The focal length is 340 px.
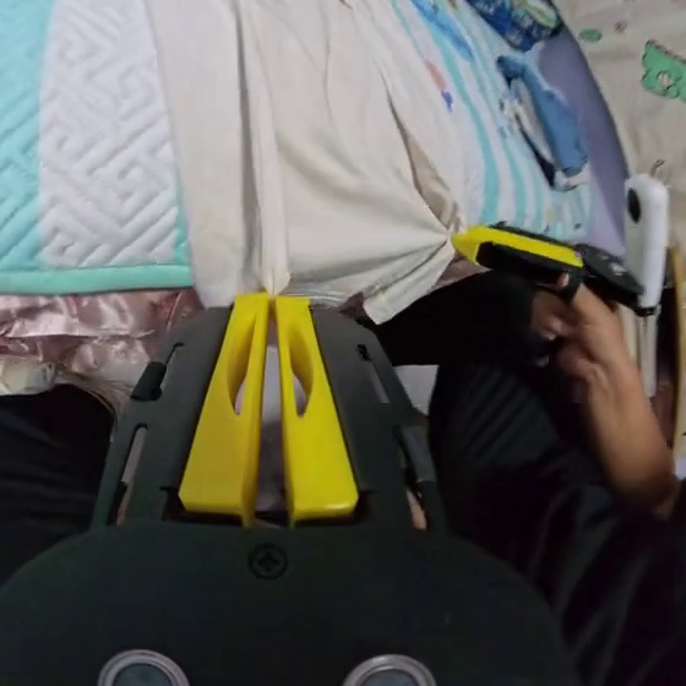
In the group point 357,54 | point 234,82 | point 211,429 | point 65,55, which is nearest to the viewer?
point 211,429

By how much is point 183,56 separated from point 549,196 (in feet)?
2.864

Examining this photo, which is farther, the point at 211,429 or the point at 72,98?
the point at 72,98

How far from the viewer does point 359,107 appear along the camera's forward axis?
0.847 feet

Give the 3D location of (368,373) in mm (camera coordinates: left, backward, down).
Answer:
(-7, -95, 8)

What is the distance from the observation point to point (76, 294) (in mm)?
167

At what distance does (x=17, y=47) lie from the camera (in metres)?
0.081

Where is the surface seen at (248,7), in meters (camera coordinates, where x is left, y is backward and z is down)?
(0.060, -0.173, -0.251)

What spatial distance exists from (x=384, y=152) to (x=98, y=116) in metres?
0.231

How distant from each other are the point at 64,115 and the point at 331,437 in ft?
0.656

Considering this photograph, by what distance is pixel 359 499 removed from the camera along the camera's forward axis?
70mm

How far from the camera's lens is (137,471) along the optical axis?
0.063 metres

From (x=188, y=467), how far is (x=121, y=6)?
257 millimetres

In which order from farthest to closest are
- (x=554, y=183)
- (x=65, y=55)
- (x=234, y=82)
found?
(x=554, y=183) → (x=234, y=82) → (x=65, y=55)

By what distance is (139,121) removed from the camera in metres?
0.142

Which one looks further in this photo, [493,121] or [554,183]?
[554,183]

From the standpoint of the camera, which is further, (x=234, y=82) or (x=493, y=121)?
(x=493, y=121)

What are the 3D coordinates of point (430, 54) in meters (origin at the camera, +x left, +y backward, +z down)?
(-0.154, -0.400, -0.421)

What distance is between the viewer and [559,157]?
69.5 cm

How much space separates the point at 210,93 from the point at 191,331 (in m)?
0.167

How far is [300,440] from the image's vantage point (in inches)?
3.00

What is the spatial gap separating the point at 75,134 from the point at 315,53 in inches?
8.38

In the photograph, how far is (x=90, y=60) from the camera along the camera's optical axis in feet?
0.369
